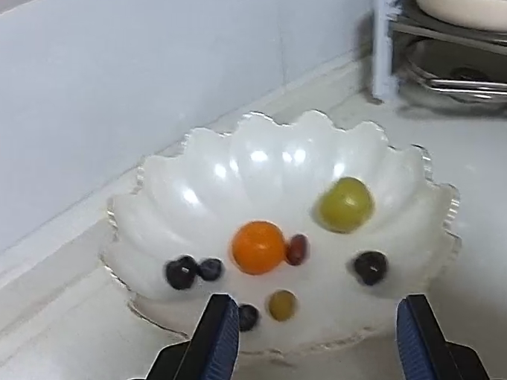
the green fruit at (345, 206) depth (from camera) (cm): 39
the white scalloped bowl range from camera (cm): 46
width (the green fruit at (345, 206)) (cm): 5
